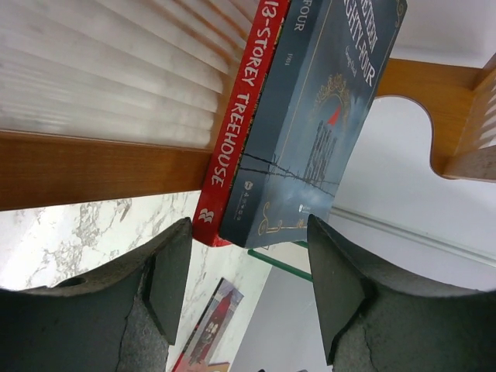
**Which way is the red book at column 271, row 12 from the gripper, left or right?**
I'm going with right.

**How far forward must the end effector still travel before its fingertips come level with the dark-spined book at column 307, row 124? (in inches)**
Something like 1.9 inches.

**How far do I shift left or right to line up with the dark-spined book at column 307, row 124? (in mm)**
Approximately 31 millimeters right.

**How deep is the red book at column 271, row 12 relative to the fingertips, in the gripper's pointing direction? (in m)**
Approx. 0.076 meters.

